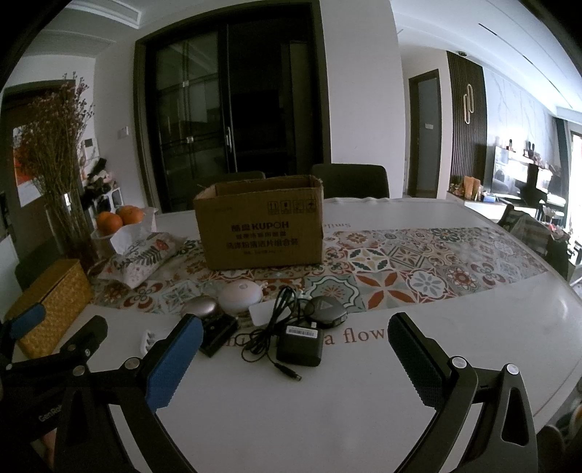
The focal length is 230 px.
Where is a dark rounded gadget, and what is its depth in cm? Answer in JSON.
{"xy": [324, 309], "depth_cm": 29.1}
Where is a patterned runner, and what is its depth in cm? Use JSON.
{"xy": [418, 266], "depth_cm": 40.4}
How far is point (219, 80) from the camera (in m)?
1.282
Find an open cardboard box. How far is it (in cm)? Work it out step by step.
Position in the image: (260, 226)
Opposite edges: (197, 227), (322, 218)
Apparent size = sqrt((322 - 197)^2 + (227 - 218)^2) = 125 px
Real size ≈ 22.5 cm
Depth = focal length * real size / apparent size = 230 * 22.5 / 125 = 41.4 cm
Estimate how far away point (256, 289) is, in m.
0.336
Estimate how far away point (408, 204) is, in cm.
74.9
